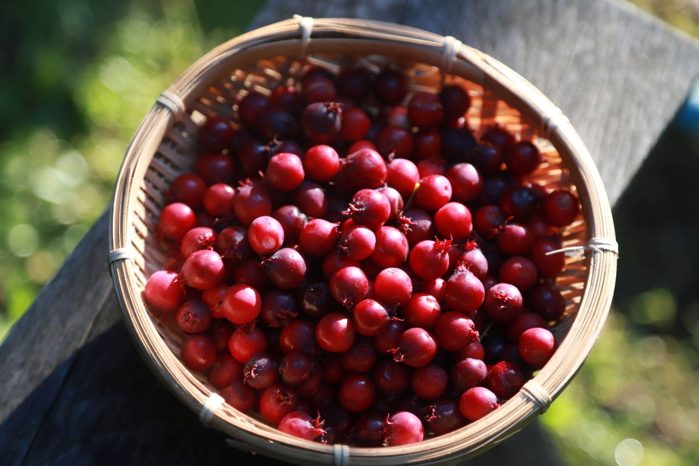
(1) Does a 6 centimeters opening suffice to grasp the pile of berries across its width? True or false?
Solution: false
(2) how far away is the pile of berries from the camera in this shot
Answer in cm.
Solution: 21.4 centimeters
